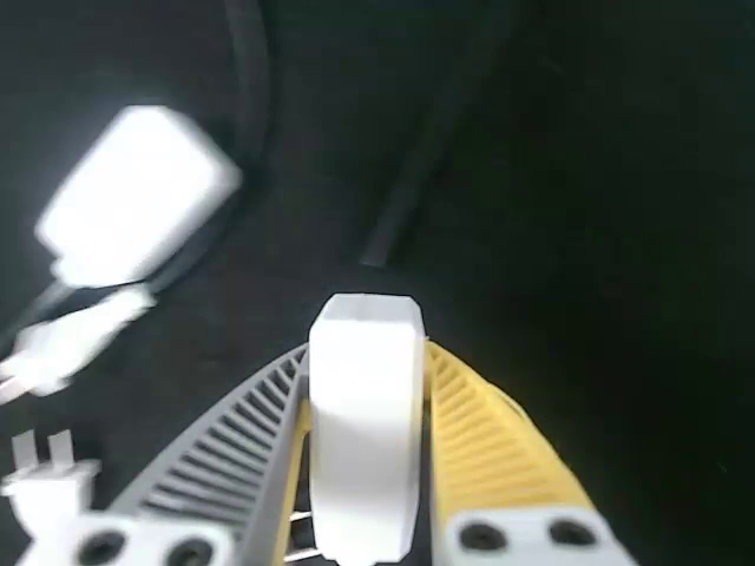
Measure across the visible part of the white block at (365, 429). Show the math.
Real span ≈ 2.2 cm
Endpoints: (312, 429), (421, 429)
Span in the image = 421 − 312 = 109 px
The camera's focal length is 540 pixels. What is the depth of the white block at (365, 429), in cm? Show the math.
Depth = focal length × real span ÷ span in the image = 540 × 2.2 ÷ 109 = 10.9 cm
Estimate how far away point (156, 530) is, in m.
0.073
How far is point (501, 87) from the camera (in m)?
0.160
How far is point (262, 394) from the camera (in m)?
0.108
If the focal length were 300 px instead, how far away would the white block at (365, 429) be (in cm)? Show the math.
Depth = focal length × real span ÷ span in the image = 300 × 2.2 ÷ 109 = 6.1 cm
